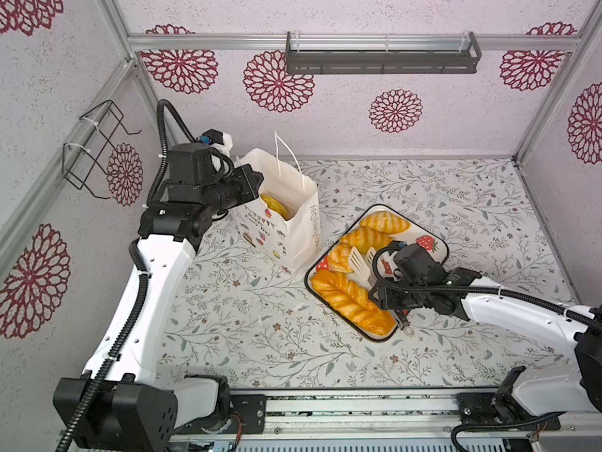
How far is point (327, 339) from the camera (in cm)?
86.2
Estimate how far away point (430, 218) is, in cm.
109.0
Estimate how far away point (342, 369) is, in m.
0.819
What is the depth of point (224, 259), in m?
0.996
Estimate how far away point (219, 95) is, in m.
1.094
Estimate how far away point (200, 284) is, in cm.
94.9
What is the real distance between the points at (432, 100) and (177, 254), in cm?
90.3
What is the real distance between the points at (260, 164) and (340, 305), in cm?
40.7
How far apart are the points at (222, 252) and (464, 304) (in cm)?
67.4
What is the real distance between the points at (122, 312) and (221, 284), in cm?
53.6
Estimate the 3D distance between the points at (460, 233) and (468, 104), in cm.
40.6
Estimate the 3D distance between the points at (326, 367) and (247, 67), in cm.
81.1
